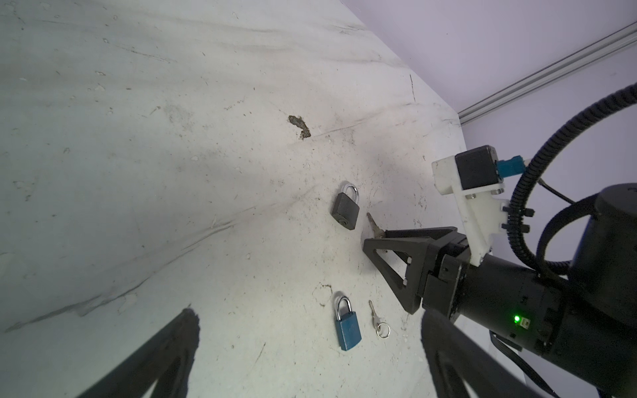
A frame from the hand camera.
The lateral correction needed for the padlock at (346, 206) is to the right.
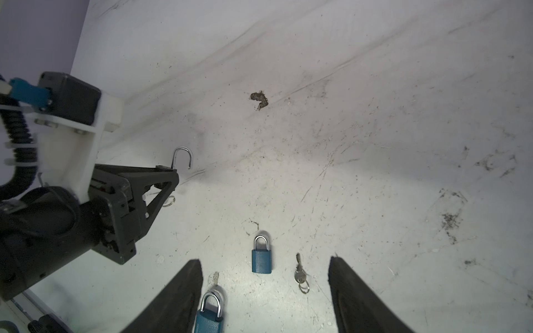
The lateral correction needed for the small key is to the right.
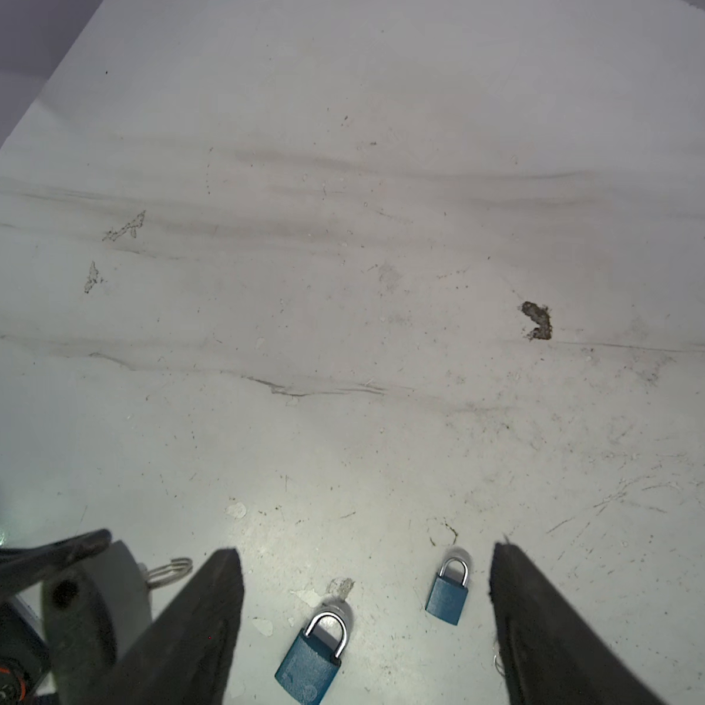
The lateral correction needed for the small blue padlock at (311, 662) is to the left.
